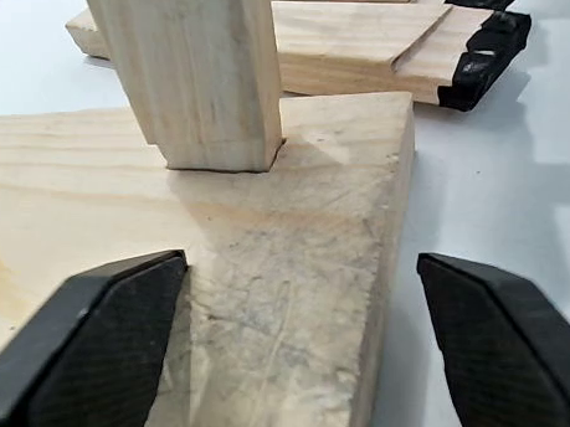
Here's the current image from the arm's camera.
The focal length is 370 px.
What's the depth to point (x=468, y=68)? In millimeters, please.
About 124 millimeters.
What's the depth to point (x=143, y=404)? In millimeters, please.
About 76 millimeters.
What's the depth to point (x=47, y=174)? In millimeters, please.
About 141 millimeters.
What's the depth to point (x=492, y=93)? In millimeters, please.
About 147 millimeters.
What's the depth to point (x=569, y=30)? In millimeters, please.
About 156 millimeters.
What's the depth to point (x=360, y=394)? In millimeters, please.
About 74 millimeters.
